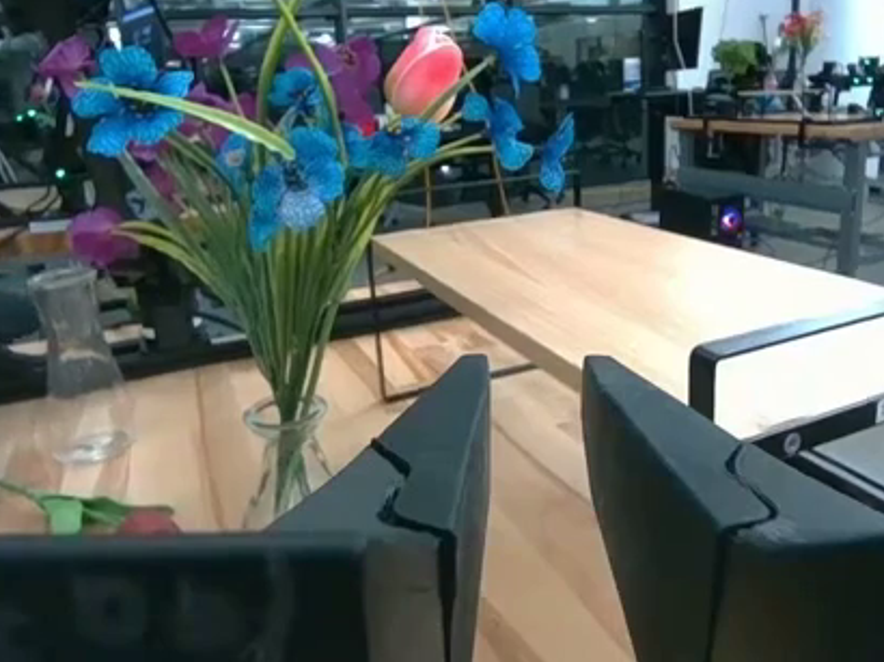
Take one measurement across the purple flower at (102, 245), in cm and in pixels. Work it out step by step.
Actual size ≈ 5.3 cm
Opposite edges: (90, 212), (110, 264)
Size in the image = sqrt((110 - 90)^2 + (264 - 212)^2) = 56 px
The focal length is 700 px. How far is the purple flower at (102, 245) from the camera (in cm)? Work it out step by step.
Depth = focal length * actual size / size in the image = 700 * 5.3 / 56 = 66.2 cm
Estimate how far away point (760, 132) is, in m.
3.079
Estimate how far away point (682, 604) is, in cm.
6.7
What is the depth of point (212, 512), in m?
0.456
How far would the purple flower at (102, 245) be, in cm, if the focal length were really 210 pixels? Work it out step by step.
Depth = focal length * actual size / size in the image = 210 * 5.3 / 56 = 19.9 cm
